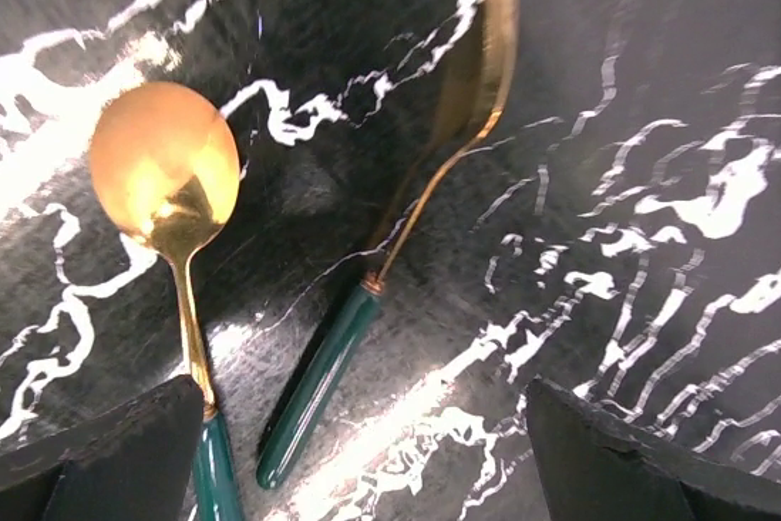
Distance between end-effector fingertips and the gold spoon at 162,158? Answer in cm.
Something like 8.8 centimetres.
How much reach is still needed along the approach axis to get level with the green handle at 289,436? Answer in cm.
It's 1.4 centimetres.
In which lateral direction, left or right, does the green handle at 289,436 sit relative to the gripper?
Should be left.
